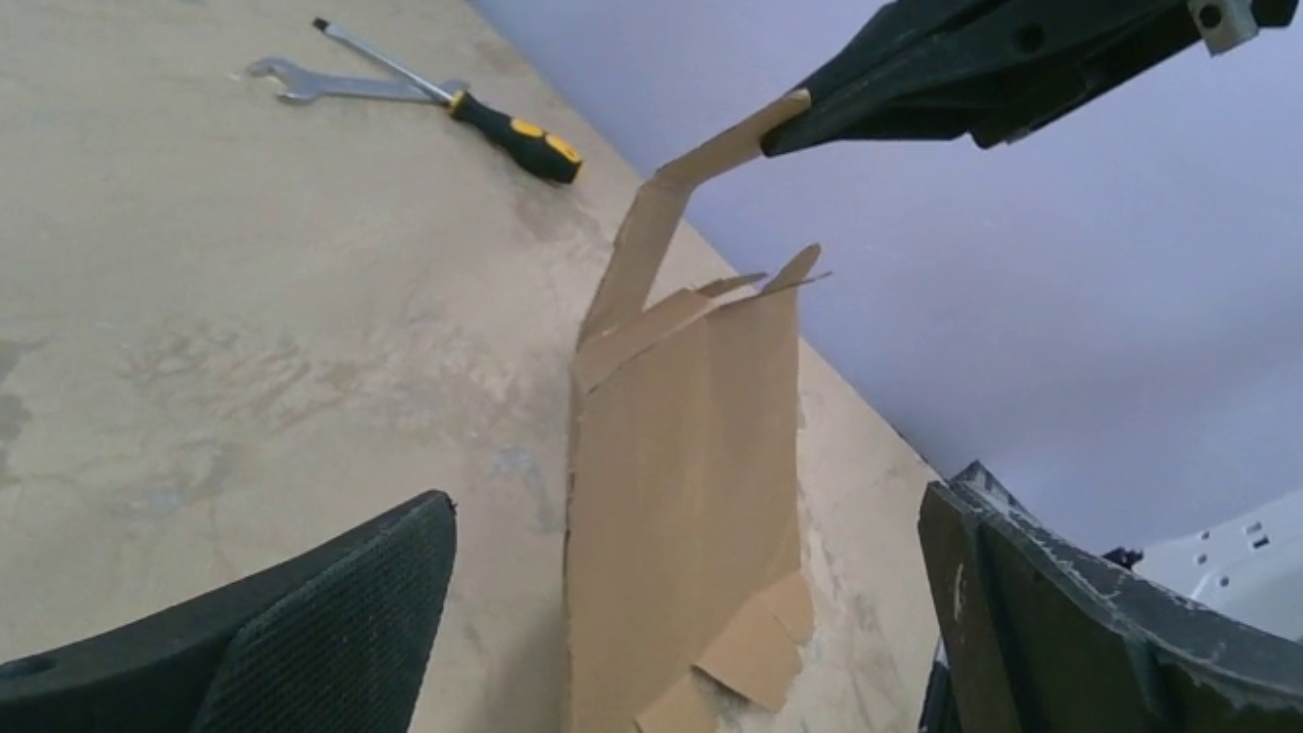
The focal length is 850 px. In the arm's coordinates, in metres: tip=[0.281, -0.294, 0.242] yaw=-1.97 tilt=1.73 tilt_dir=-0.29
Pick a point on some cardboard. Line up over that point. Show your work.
Cardboard: at (688, 603)
Going straight down, the gripper lands: below the picture
Error right in the picture ≈ 0.117 m
Error up in the picture ≈ 0.144 m
Picture right, in the arm's axes = (cos(yaw), sin(yaw)) = (cos(-1.97), sin(-1.97)) = (-0.389, -0.921)
Picture up, in the arm's axes = (-sin(yaw), cos(yaw)) = (0.921, -0.389)
Move = error right * picture right + error up * picture up = 0.117 * (-0.389, -0.921) + 0.144 * (0.921, -0.389) = (0.087, -0.164) m
New position = tip + move = (0.281, -0.294) + (0.087, -0.164) = (0.368, -0.458) m
Distance to move = sqrt(0.087^2 + (-0.164)^2) = 0.186 m
Already lined up (within 0.02 m)? 0.186 >= 0.02, so no
